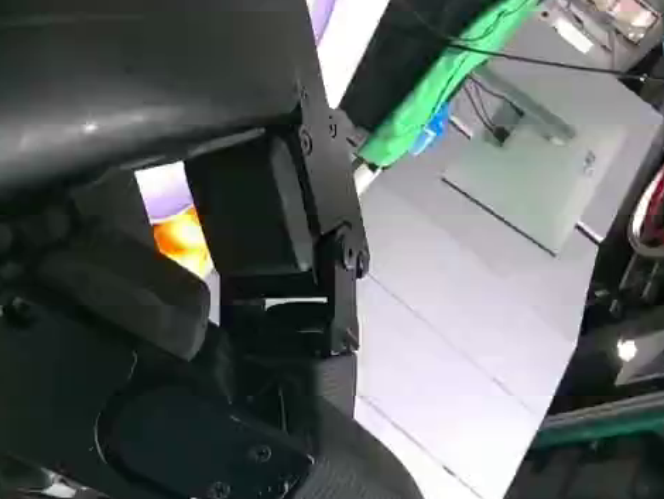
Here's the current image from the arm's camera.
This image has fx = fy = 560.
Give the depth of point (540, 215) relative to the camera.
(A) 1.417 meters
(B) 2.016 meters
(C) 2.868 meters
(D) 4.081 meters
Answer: A
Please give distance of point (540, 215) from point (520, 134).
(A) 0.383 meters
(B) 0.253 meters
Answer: B
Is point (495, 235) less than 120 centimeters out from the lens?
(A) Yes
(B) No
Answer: B
